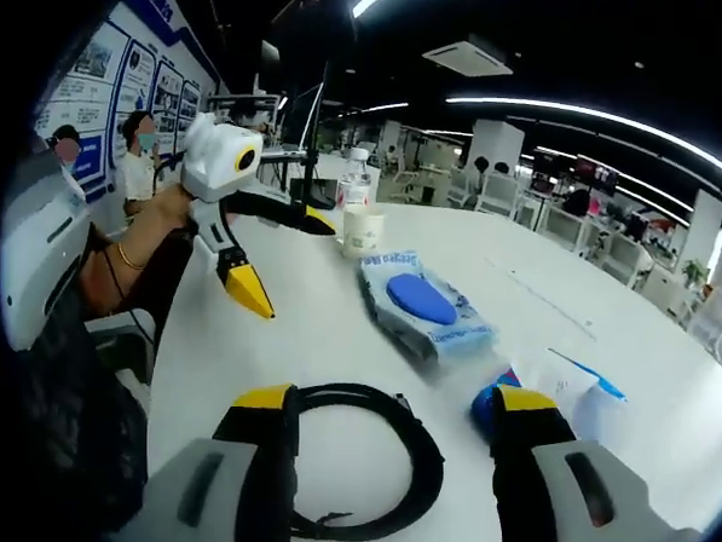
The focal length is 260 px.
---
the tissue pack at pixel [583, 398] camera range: 112mm
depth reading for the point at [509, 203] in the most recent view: 2674mm
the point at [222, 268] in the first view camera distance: 175mm
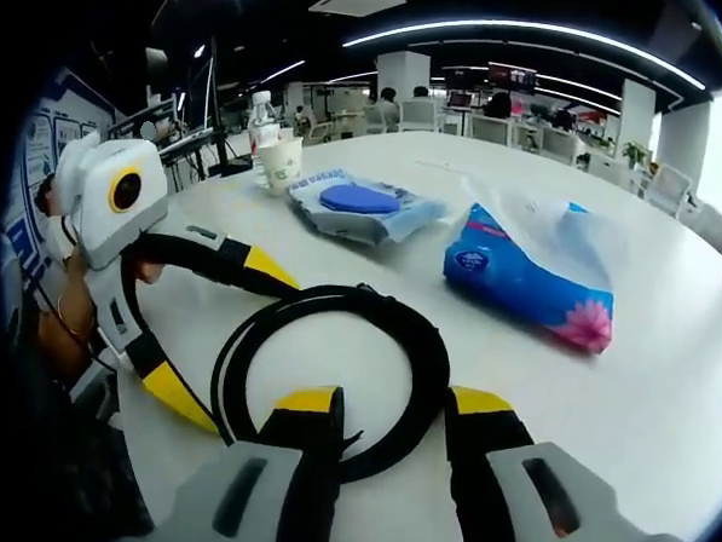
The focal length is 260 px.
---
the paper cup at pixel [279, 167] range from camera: 346mm
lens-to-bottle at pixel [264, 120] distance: 360mm
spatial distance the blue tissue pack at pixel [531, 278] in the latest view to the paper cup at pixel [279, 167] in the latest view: 349mm
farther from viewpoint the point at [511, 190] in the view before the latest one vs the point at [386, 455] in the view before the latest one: the point at [511, 190] in the view before the latest one
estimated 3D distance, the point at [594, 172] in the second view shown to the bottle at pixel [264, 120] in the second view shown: 2864mm
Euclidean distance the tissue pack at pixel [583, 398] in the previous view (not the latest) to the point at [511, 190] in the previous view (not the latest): 3188mm
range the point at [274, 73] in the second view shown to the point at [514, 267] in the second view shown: 6182mm
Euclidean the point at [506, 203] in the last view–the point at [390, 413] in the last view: 135mm
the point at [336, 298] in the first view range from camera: 321mm
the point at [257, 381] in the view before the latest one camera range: 191mm
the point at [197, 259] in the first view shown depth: 362mm
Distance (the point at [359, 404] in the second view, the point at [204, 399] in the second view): 96mm
